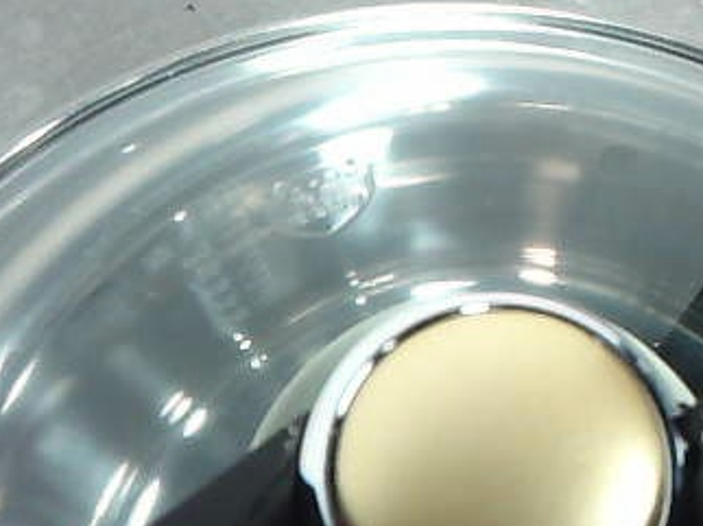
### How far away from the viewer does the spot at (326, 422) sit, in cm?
12.0 centimeters

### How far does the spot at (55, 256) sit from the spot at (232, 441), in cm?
5.4 centimeters

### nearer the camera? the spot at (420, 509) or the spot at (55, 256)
The spot at (420, 509)

